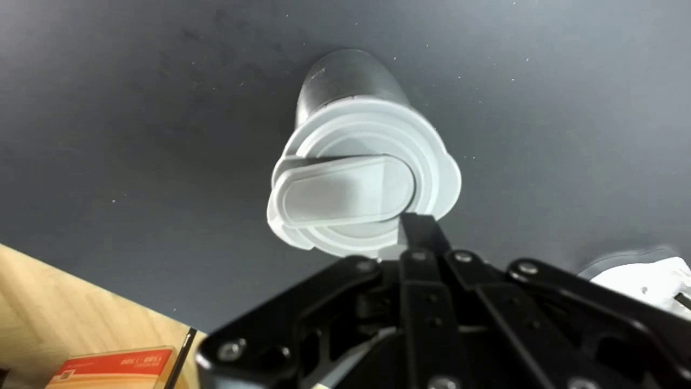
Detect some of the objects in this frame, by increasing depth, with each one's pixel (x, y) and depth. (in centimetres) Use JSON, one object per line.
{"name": "white plastic object", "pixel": [421, 177], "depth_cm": 19.8}
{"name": "white plastic object", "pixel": [657, 283], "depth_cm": 51.6}

